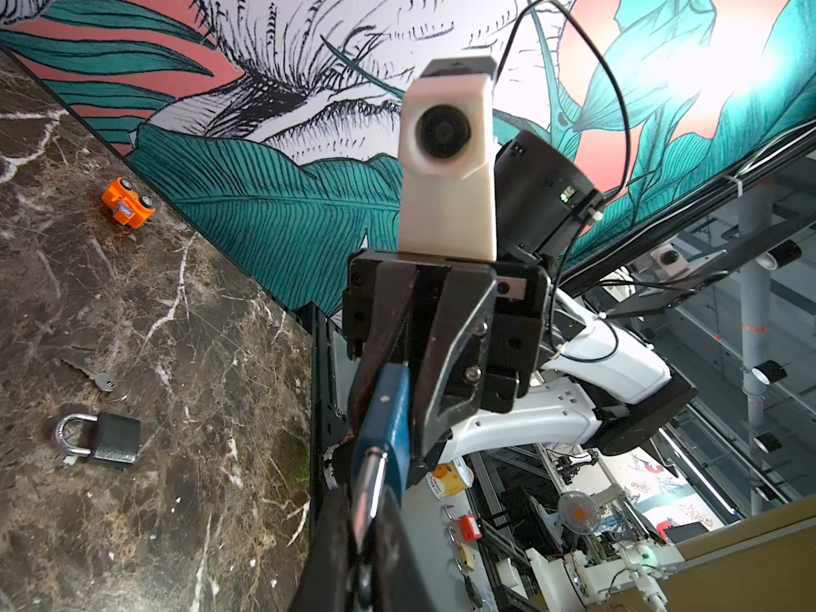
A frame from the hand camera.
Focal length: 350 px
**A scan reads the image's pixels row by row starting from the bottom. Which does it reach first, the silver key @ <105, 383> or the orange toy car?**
the silver key

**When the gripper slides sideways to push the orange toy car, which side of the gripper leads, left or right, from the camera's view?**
left

